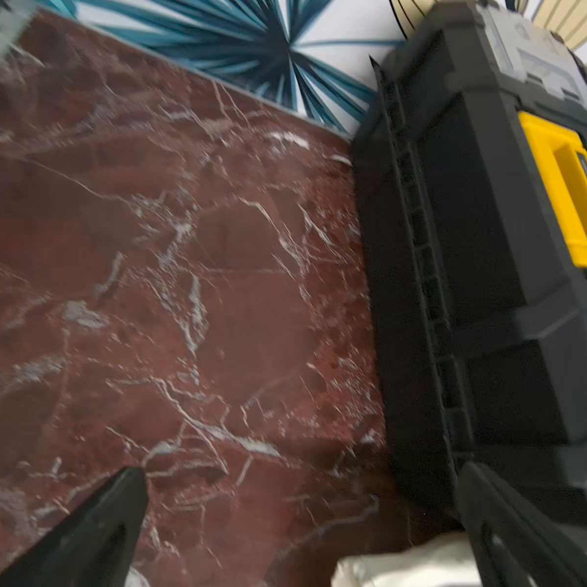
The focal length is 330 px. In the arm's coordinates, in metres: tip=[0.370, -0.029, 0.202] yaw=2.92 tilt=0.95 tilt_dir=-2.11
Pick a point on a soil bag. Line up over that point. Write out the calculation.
Soil bag: pixel (401, 564)
Where the gripper would land: (201, 459)
Gap right in the image ~ 0.105 m
Gap up in the image ~ -0.050 m
Image right, in the arm's axes = (cos(yaw), sin(yaw)) = (cos(2.92), sin(2.92)) = (-0.976, 0.220)
Image up, in the arm's axes = (-sin(yaw), cos(yaw)) = (-0.220, -0.976)
Move = gap right * image right + gap up * image up = 0.105 * (-0.976, 0.220) + (-0.050) * (-0.220, -0.976) = (-0.091, 0.072) m
Goal = tip + move = (0.370, -0.029) + (-0.091, 0.072) = (0.279, 0.043) m
Distance to move = sqrt((-0.091)**2 + 0.072**2) = 0.116 m
Lined up to begin with (within 0.02 m)? 0.116 >= 0.02, so no
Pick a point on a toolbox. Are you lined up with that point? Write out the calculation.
Toolbox: pixel (493, 255)
Where the gripper would land: (201, 459)
Gap right in the image ~ 0.145 m
Gap up in the image ~ 0.115 m
Image right, in the arm's axes = (cos(yaw), sin(yaw)) = (cos(2.92), sin(2.92)) = (-0.976, 0.220)
Image up, in the arm's axes = (-sin(yaw), cos(yaw)) = (-0.220, -0.976)
Move = gap right * image right + gap up * image up = 0.145 * (-0.976, 0.220) + 0.115 * (-0.220, -0.976) = (-0.167, -0.080) m
Goal = tip + move = (0.370, -0.029) + (-0.167, -0.080) = (0.203, -0.109) m
Distance to move = sqrt((-0.167)**2 + (-0.080)**2) = 0.185 m
Lined up (within 0.02 m)? 0.185 >= 0.02, so no
